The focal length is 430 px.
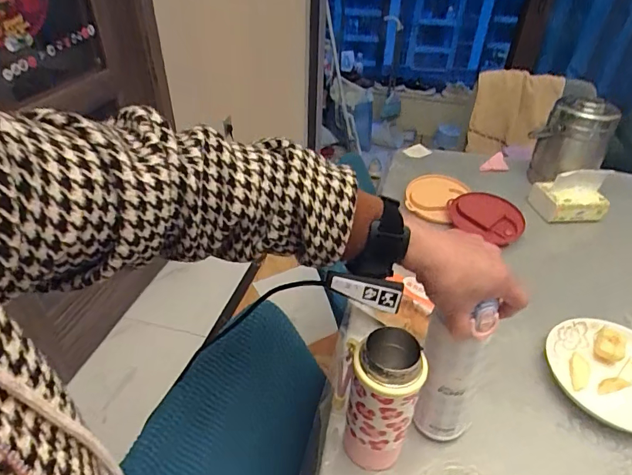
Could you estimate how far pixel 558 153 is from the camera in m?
1.02

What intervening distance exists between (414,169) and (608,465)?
2.788 ft

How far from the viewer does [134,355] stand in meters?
1.59

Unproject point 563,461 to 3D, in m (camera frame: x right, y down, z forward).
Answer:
(0.304, 0.274, 0.525)

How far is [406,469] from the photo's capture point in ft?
1.67

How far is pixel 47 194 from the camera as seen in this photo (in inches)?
8.97

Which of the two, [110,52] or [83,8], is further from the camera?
[110,52]

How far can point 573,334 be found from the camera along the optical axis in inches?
26.12

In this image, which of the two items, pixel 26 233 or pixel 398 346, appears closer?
pixel 26 233

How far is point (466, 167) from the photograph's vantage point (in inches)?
52.50

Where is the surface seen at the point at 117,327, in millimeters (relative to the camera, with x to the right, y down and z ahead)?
(-771, 349, 1657)

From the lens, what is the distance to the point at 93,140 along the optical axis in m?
0.26

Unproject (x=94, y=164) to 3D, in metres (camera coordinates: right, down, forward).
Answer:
(-0.131, -0.043, 0.252)

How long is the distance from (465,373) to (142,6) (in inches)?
52.29

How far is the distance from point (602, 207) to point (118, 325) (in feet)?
5.32

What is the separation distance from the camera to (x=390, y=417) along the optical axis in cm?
43.3

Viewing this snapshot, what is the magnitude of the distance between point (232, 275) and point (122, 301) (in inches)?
18.81

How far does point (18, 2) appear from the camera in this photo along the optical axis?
107.1 centimetres

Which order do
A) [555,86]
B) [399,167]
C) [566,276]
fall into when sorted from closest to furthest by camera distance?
[566,276] < [399,167] < [555,86]

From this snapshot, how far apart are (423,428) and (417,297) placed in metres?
0.19

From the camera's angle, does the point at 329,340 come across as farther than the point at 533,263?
No

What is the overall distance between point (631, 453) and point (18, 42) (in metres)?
1.49

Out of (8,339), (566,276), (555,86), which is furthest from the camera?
(555,86)
